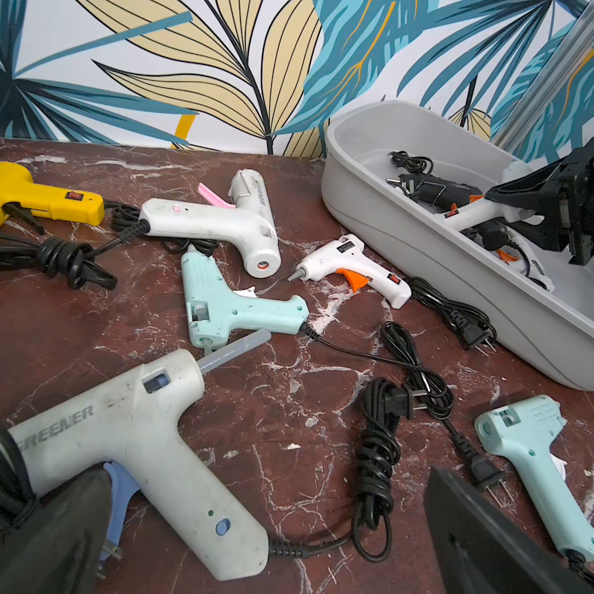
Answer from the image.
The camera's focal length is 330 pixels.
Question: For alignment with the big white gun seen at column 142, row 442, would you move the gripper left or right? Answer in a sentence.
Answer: The side of the gripper that the big white gun seen at column 142, row 442 is on is the left.

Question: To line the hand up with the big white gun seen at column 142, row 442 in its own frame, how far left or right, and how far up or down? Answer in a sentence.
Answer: To center the big white gun seen at column 142, row 442 on the tool axis, the gripper moves 79 mm left and 86 mm down.

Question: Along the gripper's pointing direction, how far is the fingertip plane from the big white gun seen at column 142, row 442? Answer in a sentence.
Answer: In the pointing direction, the distance still to close between the jaws and the big white gun seen at column 142, row 442 is 88 mm.

